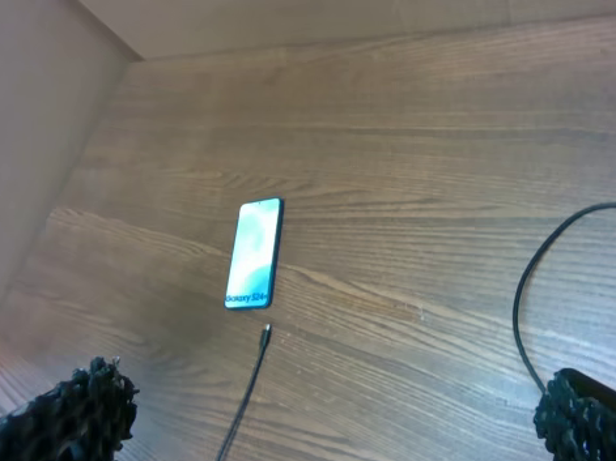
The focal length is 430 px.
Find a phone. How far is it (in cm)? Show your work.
Position in the image: (249, 281)
Endpoints: (247, 308), (261, 199)
Apparent span = √((261 - 247)² + (308 - 199)²) = 110 px
Real span ≈ 15.8 cm
Depth = focal length · real span / apparent span = 430 · 15.8 / 110 = 61.8 cm
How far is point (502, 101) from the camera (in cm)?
50.7
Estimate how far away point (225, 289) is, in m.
0.597
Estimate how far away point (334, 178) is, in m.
0.582
